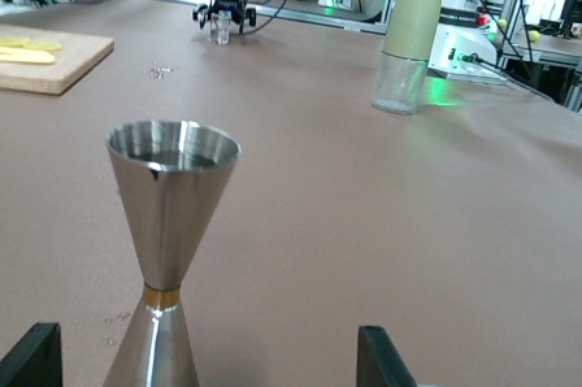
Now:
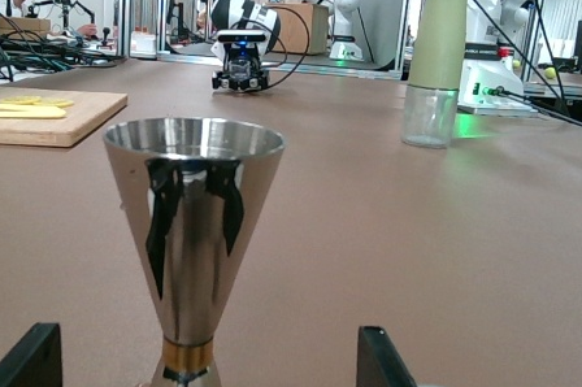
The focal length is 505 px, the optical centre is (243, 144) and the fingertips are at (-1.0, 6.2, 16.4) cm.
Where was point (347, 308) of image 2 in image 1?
[297, 262]
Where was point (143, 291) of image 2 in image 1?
[126, 238]
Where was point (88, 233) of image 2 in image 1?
[79, 182]
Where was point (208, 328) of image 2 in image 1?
[177, 278]
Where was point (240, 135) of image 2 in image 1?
[209, 139]
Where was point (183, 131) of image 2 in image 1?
[166, 133]
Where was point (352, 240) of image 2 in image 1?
[310, 201]
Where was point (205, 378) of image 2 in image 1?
[173, 313]
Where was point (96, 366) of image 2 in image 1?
[88, 298]
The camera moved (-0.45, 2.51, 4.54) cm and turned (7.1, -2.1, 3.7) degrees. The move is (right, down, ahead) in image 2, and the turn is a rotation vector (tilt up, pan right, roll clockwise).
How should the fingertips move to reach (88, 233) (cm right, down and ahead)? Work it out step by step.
In image 1: (79, 182)
Lens distortion: small
Corrected for the turn = (79, 182) rotated by (-7.1, 2.1, -3.7) degrees = (101, 255)
Shift in y = 255 - 233 = 22 px
Pixels from centre = 255 - 144 = 111 px
Depth = (focal length · move down - pixels from centre · move ahead) / shift = (505 · 2.51 - 111 · 4.54) / 22 = (1267.55 - 503.94) / 22 = 763.61 / 22 = 34.7 cm
Right of the camera = (x - centre x) · depth / focal length = (88 - 243) · 34.7 / 505 = -10.7 cm
Down from the camera = (y - centre y) · depth / focal length = (233 - 144) · 34.7 / 505 = 6.1 cm
From the fingertips = (right, down, depth) - fingertips = (-10.7, 6.1, 34.7) - (-1.0, 6.2, 16.4) = (-9.7, -0.1, 18.3) cm
Would closing now pinch that exact spot? no
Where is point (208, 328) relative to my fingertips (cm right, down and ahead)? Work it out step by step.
In image 1: (177, 278)
Lens distortion: small
Corrected for the turn = (177, 278) rotated by (-7.1, 2.1, -3.7) degrees = (205, 351)
Shift in y = 351 - 328 = 23 px
Pixels from centre = 351 - 144 = 207 px
Depth = (focal length · move down - pixels from centre · move ahead) / shift = (505 · 2.51 - 207 · 4.54) / 23 = (1267.55 - 939.78) / 23 = 327.77 / 23 = 14.3 cm
Right of the camera = (x - centre x) · depth / focal length = (208 - 243) · 14.3 / 505 = -1.0 cm
Down from the camera = (y - centre y) · depth / focal length = (328 - 144) · 14.3 / 505 = 5.2 cm
From the fingertips = (right, down, depth) - fingertips = (-1.0, 5.2, 14.3) - (-1.0, 6.2, 16.4) = (0.0, -1.0, -2.1) cm
Would closing now pinch that exact spot? maybe
